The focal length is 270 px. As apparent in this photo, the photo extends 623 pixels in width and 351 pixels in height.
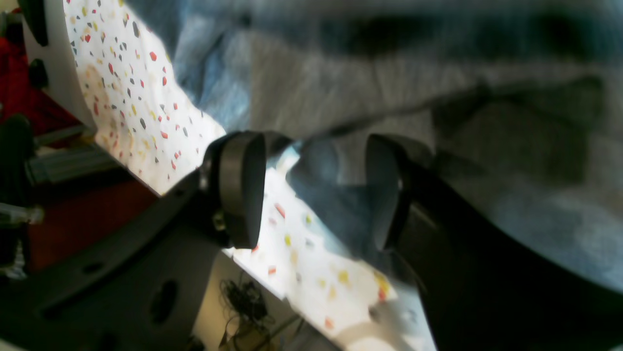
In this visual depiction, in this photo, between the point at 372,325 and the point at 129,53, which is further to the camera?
the point at 129,53

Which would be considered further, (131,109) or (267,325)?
(267,325)

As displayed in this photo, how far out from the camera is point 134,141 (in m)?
0.350

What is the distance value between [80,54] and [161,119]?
236mm

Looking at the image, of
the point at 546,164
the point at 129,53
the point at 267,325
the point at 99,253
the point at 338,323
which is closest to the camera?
the point at 99,253

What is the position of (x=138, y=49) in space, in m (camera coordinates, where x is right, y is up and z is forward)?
(-0.169, 0.123, 0.259)

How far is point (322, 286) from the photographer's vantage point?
0.630 ft

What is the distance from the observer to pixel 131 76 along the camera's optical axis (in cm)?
29.2

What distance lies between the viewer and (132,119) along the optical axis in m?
0.331

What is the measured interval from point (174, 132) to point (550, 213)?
289 millimetres

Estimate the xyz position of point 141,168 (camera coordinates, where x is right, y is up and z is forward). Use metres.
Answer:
(-0.231, 0.010, 0.361)

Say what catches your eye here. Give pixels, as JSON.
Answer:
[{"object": "t-shirt", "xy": [340, 98]}]

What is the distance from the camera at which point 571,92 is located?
0.089 meters

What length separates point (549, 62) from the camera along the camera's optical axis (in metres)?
0.090

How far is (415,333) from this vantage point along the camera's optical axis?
0.153 metres

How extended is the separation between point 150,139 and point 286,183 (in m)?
0.221

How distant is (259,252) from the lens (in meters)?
0.232

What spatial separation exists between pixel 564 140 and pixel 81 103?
623mm
